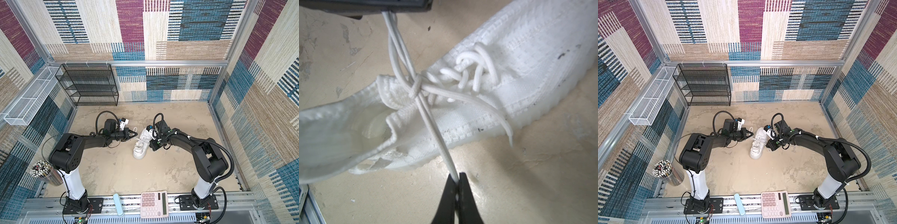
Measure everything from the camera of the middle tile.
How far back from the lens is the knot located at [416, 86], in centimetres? About 8.4 centimetres from the camera.
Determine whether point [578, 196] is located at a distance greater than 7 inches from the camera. Nope
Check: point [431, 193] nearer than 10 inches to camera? Yep
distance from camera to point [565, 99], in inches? Roughly 4.2 inches.
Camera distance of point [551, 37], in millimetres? It's roughly 83 millimetres from the lens.
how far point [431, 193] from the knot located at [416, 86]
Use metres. Close to 0.130 metres.
